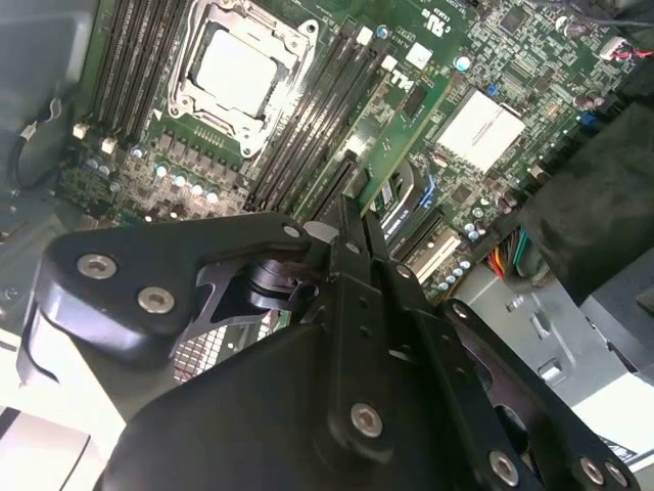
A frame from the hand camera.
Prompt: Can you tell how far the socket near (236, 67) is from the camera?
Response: The camera is 25.6 centimetres from the socket near (236, 67).

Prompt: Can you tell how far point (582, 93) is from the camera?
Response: The camera is 26.4 centimetres from point (582, 93).

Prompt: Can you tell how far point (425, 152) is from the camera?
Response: The camera is 29.1 centimetres from point (425, 152).

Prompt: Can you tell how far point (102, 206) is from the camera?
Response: The camera is 31.9 centimetres from point (102, 206).

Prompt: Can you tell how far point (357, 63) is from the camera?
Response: The camera is 25.6 centimetres from point (357, 63).

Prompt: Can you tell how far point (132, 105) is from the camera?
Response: The camera is 27.8 centimetres from point (132, 105).

